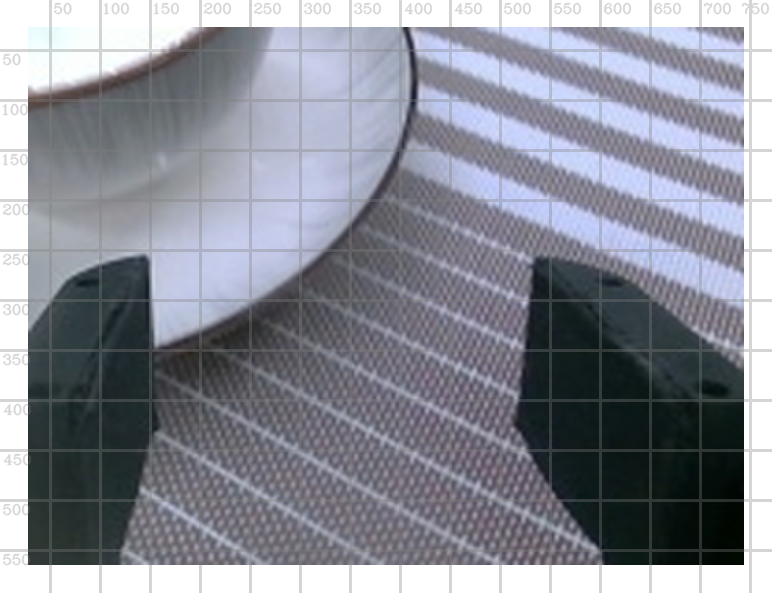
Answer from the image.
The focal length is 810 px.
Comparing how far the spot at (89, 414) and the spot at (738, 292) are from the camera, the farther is the spot at (738, 292).
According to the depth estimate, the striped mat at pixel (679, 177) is 0.24 meters from the camera.
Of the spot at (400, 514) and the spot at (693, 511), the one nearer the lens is the spot at (693, 511).
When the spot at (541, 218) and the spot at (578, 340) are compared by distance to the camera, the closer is the spot at (578, 340).
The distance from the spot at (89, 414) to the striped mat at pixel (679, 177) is 0.21 meters.
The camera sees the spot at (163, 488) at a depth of 0.18 meters.
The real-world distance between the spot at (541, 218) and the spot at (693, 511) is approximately 0.16 meters.
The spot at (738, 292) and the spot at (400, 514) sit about 0.11 meters from each other.
